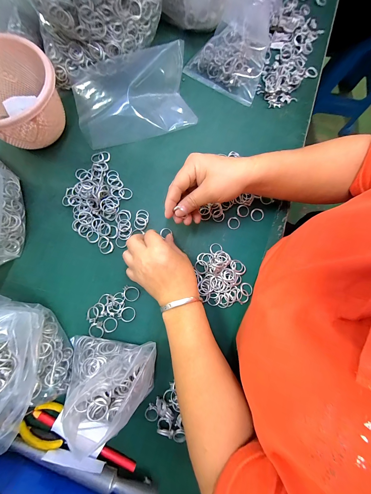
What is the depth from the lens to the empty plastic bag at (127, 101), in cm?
34.0
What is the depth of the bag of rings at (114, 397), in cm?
25.3
